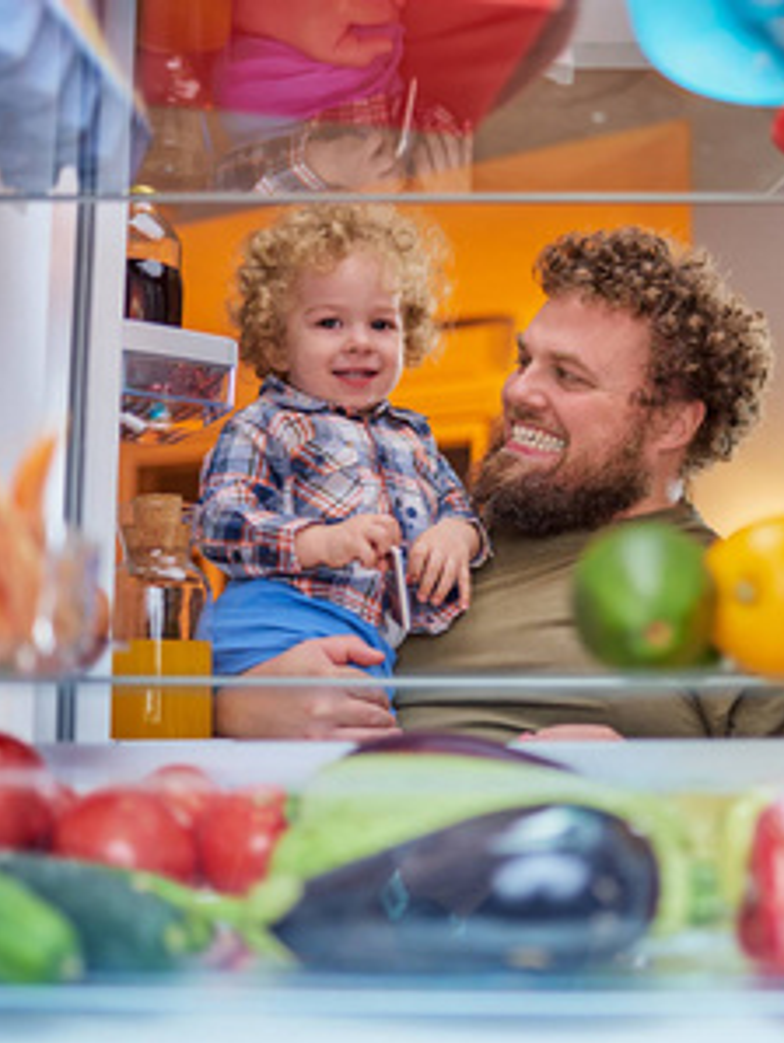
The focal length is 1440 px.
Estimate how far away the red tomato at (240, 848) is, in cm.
80.1
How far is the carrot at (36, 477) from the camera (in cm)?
86.2
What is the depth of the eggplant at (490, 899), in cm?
75.0
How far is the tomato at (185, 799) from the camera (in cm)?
82.5
